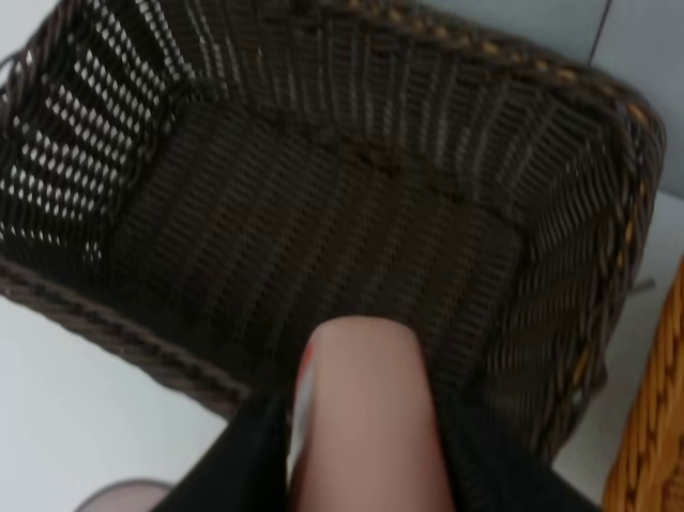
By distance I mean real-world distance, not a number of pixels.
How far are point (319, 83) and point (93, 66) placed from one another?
0.443ft

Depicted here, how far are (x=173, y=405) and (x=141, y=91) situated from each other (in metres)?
0.201

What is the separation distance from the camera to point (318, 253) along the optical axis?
1.344 feet

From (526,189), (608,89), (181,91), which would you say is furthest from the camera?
(181,91)

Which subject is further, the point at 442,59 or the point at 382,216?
the point at 382,216

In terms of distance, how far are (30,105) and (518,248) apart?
0.294 m

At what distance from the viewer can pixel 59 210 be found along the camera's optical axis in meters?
0.400

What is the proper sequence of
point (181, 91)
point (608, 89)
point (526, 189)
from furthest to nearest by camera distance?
point (181, 91) > point (526, 189) > point (608, 89)

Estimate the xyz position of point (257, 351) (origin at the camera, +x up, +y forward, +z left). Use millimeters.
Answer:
(-57, 392, 51)

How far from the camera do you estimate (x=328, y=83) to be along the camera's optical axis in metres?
0.397

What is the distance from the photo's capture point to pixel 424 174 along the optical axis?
0.416 meters

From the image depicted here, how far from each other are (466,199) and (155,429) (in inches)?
9.22

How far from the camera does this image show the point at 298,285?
0.404 m

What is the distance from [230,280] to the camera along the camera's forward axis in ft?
1.342

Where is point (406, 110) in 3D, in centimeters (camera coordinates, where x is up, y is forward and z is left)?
(8.6, 38.5, -3.8)

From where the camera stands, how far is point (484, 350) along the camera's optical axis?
0.382m

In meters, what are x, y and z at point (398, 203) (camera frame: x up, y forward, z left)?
(0.034, 0.416, -0.036)

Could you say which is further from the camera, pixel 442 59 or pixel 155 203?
pixel 155 203

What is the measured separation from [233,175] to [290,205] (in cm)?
4.4

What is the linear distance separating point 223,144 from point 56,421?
20.1 centimetres

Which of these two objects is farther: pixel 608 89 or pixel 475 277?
pixel 475 277

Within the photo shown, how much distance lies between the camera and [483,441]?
0.096 meters

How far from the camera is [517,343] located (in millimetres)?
352
